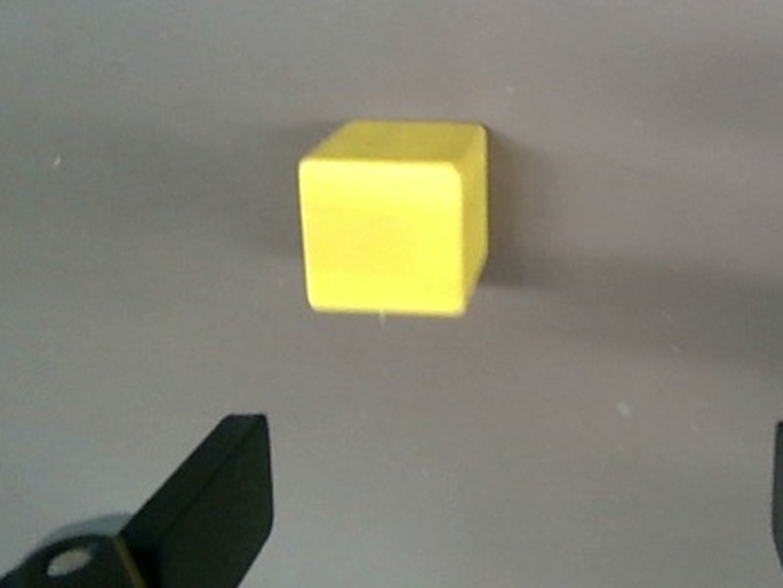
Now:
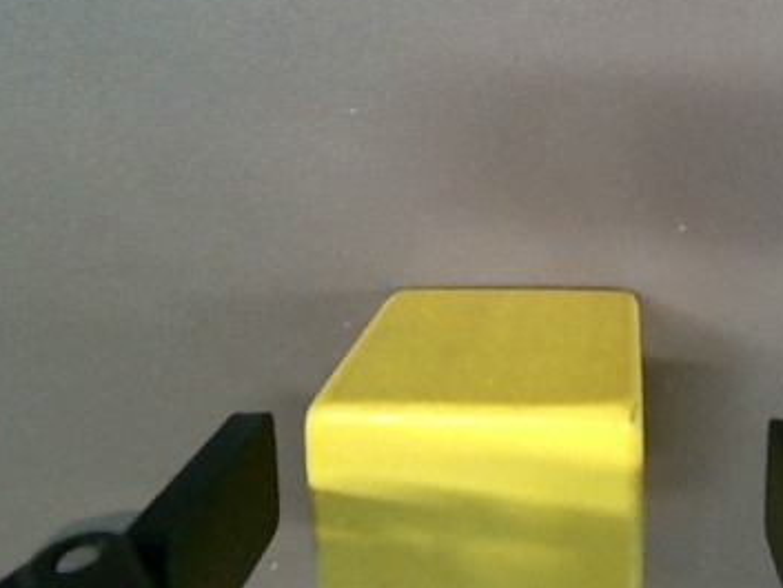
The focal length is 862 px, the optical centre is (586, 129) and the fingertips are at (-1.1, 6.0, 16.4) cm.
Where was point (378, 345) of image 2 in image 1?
[337, 139]
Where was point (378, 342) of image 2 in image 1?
[338, 139]
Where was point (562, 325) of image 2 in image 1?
[435, 134]
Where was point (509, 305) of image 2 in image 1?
[410, 126]
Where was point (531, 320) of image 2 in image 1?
[420, 133]
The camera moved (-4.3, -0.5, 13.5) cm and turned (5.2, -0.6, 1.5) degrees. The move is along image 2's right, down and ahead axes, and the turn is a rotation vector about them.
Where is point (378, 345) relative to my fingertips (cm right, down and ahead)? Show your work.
Same point in image 1: (337, 139)
Lens distortion: small
With the camera's turn undone = (337, 139) rotated by (-5.2, 0.6, -1.5) degrees = (347, 224)
Disparity in y = 224 - 345 = -121 px
Pixels from centre = 224 - 129 = 95 px
Depth = (focal length * move down - pixels from centre * move ahead) / disparity = (862 * (-0.5) - 95 * 13.5) / (-121) = (-431 - 1282.5) / (-121) = -1713.5 / (-121) = 14.2 cm
Right of the camera = (x - centre x) * depth / focal length = (378 - 586) * 14.2 / 862 = -3.4 cm
Down from the camera = (y - centre y) * depth / focal length = (345 - 129) * 14.2 / 862 = 3.6 cm
From the fingertips = (right, down, depth) - fingertips = (-3.4, 3.6, 14.2) - (-1.1, 6.0, 16.4) = (-2.3, -2.4, -2.2) cm
If I closed now, would that point be between the fingertips? no
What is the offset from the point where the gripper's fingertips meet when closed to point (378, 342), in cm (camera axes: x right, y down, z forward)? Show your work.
Same point in image 1: (338, 139)
Lens distortion: small
With the camera's turn undone = (338, 139) rotated by (-5.2, 0.6, -1.5) degrees = (348, 224)
Disparity in y = 224 - 342 = -118 px
Pixels from centre = 224 - 129 = 95 px
Depth = (focal length * move down - pixels from centre * move ahead) / disparity = (862 * (-0.5) - 95 * 13.5) / (-118) = (-431 - 1282.5) / (-118) = -1713.5 / (-118) = 14.5 cm
Right of the camera = (x - centre x) * depth / focal length = (378 - 586) * 14.5 / 862 = -3.5 cm
Down from the camera = (y - centre y) * depth / focal length = (342 - 129) * 14.5 / 862 = 3.6 cm
From the fingertips = (right, down, depth) - fingertips = (-3.5, 3.6, 14.5) - (-1.1, 6.0, 16.4) = (-2.4, -2.4, -1.9) cm
If I closed now, would that point be between the fingertips? no
